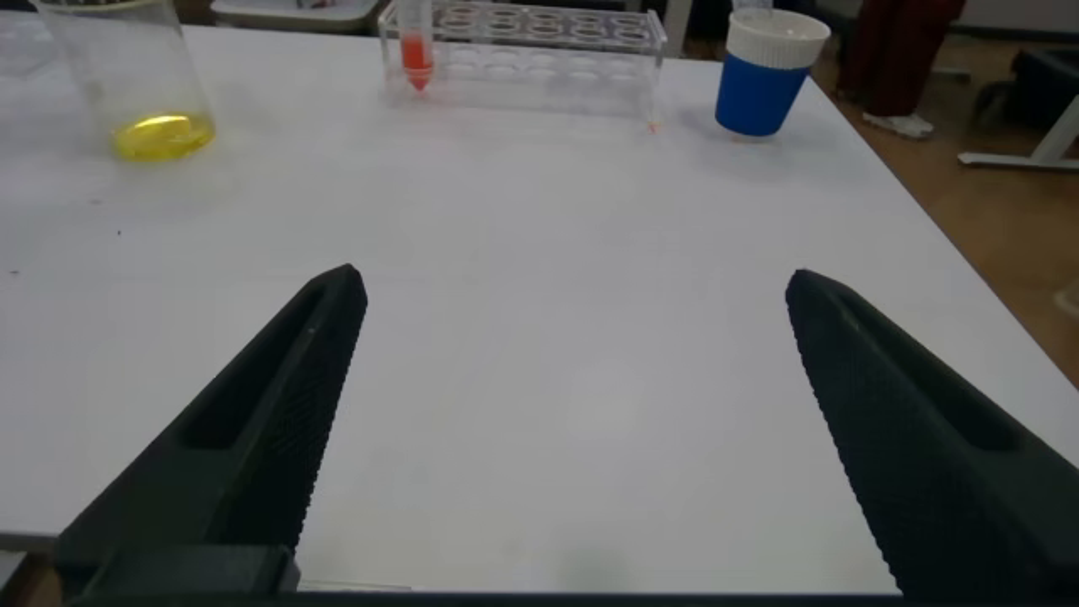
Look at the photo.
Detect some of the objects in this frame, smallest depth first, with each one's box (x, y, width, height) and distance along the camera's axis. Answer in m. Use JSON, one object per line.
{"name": "clear beaker", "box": [34, 0, 180, 160], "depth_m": 0.368}
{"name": "blue paper cup", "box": [715, 8, 116, 129], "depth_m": 0.422}
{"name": "clear plastic tube rack", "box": [378, 0, 288, 121], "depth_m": 0.480}

